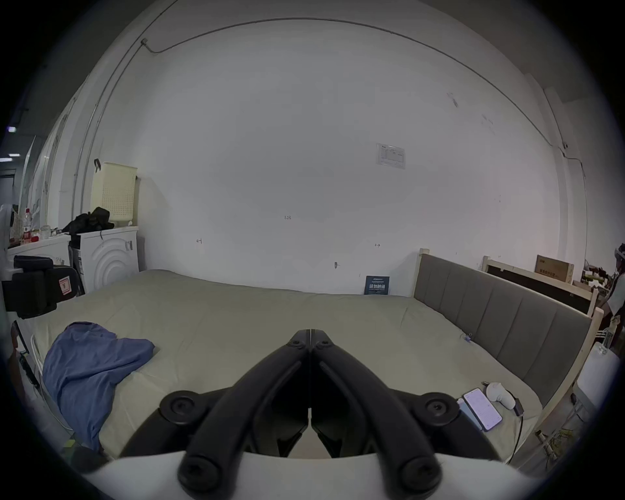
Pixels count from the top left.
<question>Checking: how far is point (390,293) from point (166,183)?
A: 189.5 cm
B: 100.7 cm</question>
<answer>A: 189.5 cm</answer>
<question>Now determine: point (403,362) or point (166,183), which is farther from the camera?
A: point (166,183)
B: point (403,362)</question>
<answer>A: point (166,183)</answer>
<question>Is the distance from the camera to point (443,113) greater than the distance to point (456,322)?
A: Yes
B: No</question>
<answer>A: Yes</answer>
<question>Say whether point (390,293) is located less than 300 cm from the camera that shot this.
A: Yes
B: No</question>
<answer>A: Yes</answer>
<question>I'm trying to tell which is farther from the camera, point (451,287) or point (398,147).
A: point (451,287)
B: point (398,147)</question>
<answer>B: point (398,147)</answer>
